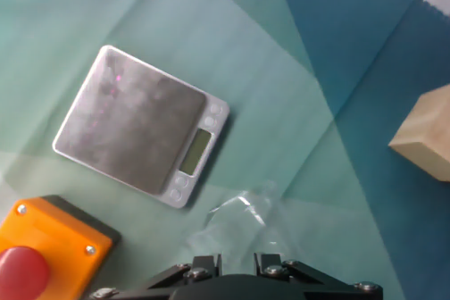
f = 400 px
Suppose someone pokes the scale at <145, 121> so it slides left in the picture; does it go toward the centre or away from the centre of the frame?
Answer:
away from the centre
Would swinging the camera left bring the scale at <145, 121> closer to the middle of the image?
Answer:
yes
